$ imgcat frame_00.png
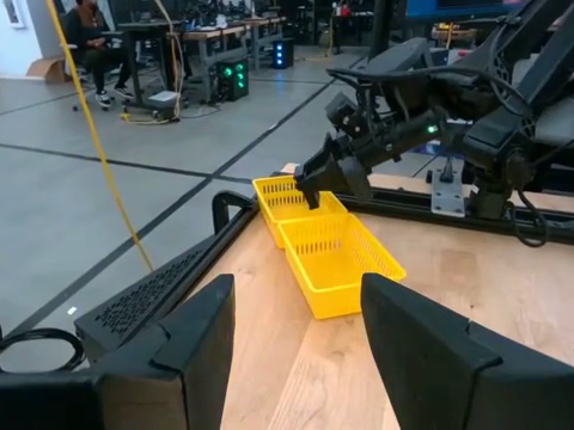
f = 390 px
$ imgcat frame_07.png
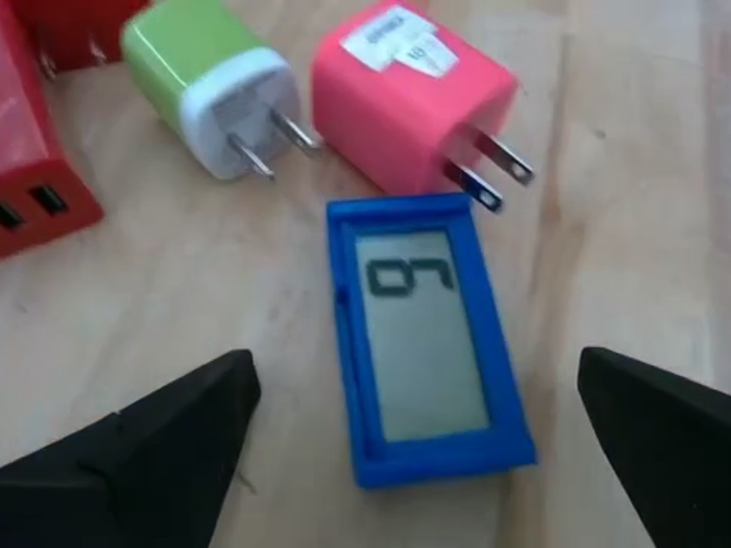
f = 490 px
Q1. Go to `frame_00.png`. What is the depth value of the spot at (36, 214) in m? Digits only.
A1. 2.41

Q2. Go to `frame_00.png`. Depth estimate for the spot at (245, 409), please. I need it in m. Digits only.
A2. 0.35

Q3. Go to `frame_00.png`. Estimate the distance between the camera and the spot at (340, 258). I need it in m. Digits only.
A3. 0.57

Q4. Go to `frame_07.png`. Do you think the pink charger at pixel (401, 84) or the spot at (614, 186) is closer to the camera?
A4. pink charger at pixel (401, 84)

